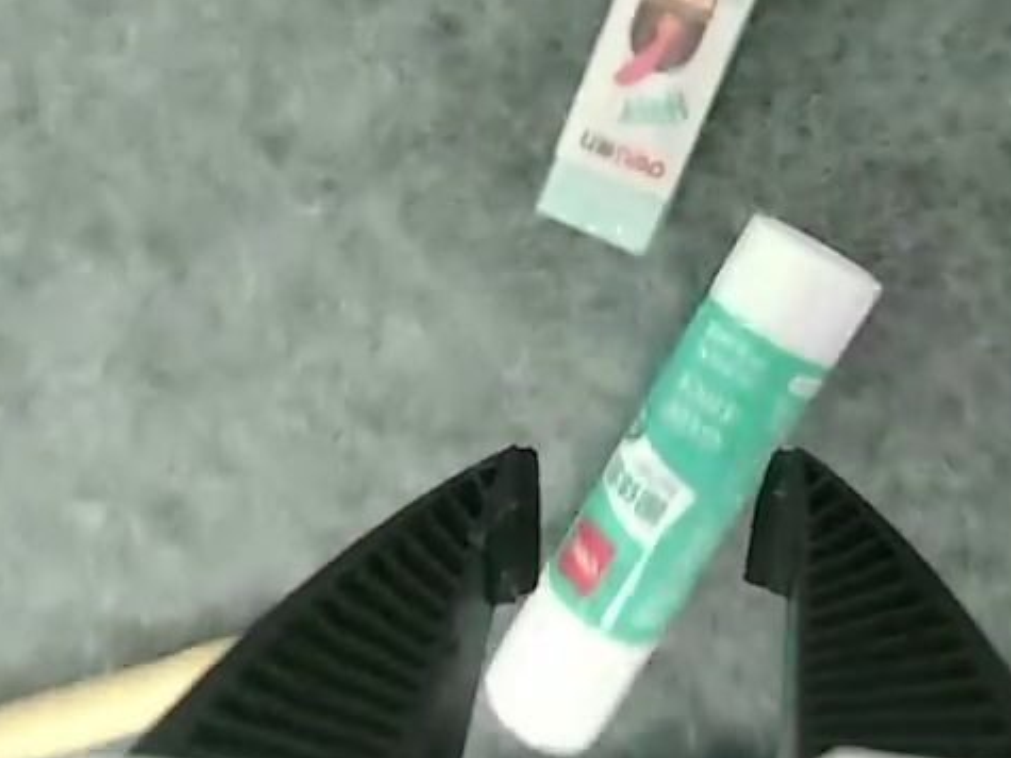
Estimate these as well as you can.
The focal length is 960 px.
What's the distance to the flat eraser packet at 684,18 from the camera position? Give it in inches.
Maybe 4.9 inches.
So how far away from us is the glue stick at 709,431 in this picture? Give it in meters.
0.128 meters.
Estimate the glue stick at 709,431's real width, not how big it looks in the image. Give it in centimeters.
Maybe 1.9 centimeters.
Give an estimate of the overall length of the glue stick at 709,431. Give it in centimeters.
I'd put the glue stick at 709,431 at 8.4 centimeters.
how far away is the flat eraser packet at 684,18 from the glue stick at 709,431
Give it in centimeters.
Somewhere around 5.4 centimeters.
